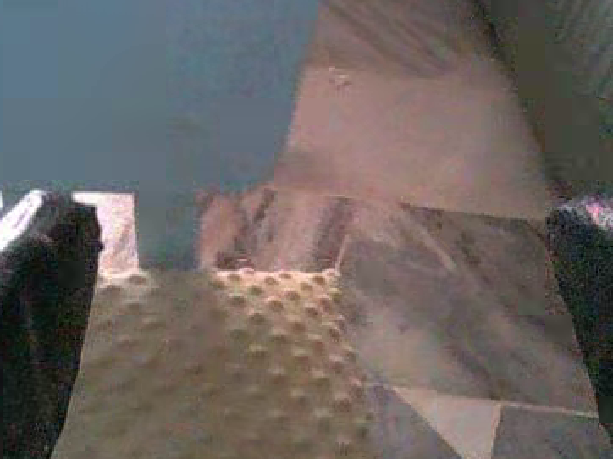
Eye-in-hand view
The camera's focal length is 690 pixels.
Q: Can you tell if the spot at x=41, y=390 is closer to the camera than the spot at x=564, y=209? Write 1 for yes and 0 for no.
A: 1
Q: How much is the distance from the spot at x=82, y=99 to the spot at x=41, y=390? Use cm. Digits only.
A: 35.2
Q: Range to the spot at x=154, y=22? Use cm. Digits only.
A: 37.5
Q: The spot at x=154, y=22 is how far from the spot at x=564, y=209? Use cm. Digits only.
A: 32.0
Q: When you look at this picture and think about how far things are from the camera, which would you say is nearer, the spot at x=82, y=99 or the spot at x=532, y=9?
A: spot at x=82, y=99
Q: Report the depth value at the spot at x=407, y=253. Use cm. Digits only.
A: 100.1
